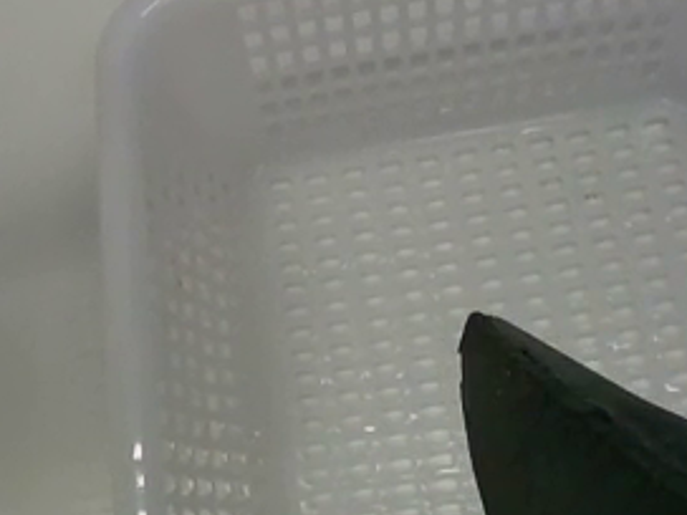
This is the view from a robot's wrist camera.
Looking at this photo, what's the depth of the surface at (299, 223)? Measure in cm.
42.5

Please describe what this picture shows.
The picture shows a close view from above of a pale, perforated plastic container on a light surface, with a dark, pointed object extending in from the lower right.

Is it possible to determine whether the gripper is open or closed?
No, it cannot be determined.

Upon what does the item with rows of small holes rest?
It rests on a plain, light-coloured surface.

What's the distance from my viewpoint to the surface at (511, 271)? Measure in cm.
41.5

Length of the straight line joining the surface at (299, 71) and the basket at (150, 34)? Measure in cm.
6.7

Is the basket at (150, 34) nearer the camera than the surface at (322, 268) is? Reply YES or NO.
YES

